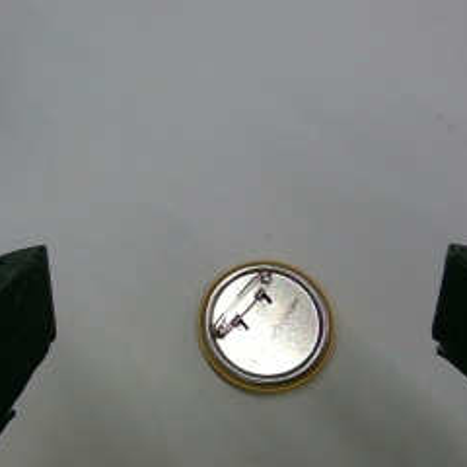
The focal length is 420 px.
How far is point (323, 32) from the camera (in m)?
0.21
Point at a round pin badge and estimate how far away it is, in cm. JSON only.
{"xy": [265, 325], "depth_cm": 13.6}
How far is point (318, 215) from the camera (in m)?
0.16
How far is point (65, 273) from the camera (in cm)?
15.5
